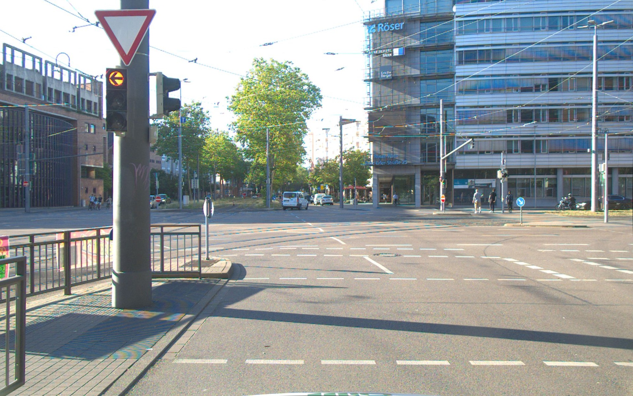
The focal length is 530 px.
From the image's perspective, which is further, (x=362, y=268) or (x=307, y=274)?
(x=362, y=268)

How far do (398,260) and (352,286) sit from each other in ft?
13.3

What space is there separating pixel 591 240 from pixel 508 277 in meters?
9.72

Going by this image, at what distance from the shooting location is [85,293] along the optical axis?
8580 millimetres

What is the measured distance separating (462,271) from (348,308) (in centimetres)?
463

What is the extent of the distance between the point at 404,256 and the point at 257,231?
11048mm

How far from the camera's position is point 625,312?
7.36m

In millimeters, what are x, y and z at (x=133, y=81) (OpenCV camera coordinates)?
(-2587, -1475, 7295)

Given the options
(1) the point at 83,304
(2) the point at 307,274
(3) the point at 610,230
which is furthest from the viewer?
(3) the point at 610,230

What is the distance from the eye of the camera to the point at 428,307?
24.5 ft

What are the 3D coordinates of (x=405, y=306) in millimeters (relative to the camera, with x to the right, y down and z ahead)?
(1195, 1518, 7573)

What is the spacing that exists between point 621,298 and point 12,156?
71132 millimetres

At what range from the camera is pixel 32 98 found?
238 ft

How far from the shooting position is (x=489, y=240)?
1838cm

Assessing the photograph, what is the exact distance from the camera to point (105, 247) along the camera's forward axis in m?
9.30

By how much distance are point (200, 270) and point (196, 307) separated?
2.56m

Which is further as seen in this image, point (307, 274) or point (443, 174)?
point (443, 174)

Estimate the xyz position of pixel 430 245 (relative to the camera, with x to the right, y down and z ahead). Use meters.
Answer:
(3.43, 1.52, 16.74)

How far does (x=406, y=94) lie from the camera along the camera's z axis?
207ft

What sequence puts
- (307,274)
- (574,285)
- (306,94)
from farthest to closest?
(306,94) > (307,274) > (574,285)

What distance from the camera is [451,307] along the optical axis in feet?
24.7

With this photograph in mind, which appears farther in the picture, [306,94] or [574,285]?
[306,94]

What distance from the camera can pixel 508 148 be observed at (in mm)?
60049
